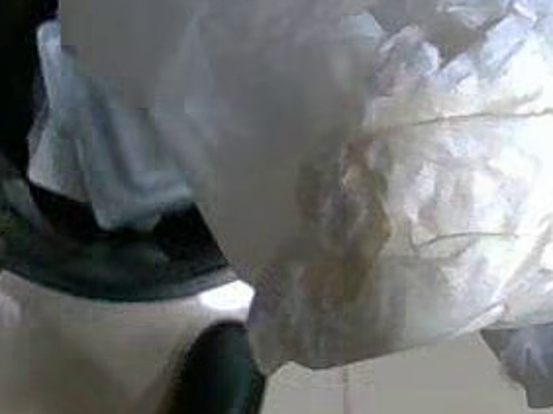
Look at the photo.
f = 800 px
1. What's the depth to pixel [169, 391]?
62.1 cm
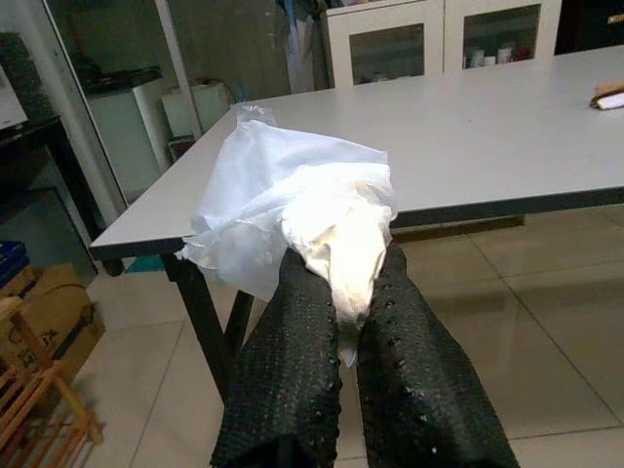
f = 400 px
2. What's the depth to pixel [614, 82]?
51.9 cm
